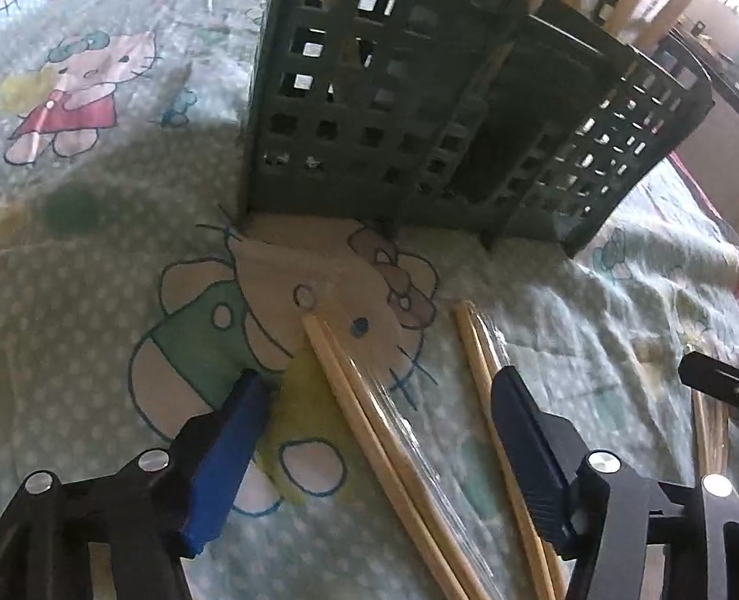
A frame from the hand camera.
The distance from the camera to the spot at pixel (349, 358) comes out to 13cm.
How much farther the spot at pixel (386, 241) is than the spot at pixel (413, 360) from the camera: 2cm.
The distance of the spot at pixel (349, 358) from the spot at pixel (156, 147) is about 11cm.
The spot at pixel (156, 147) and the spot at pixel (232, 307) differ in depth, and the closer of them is the spot at pixel (232, 307).
